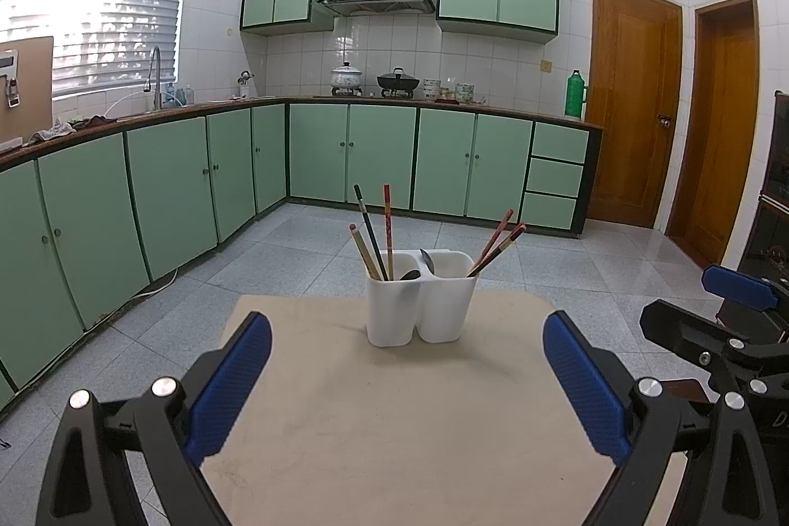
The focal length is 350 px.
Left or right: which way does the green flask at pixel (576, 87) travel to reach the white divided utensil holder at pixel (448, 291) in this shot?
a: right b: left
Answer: b
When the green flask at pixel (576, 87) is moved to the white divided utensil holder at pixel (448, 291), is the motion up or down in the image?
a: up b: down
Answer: b
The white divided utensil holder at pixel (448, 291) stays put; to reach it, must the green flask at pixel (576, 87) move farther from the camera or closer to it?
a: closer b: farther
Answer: a
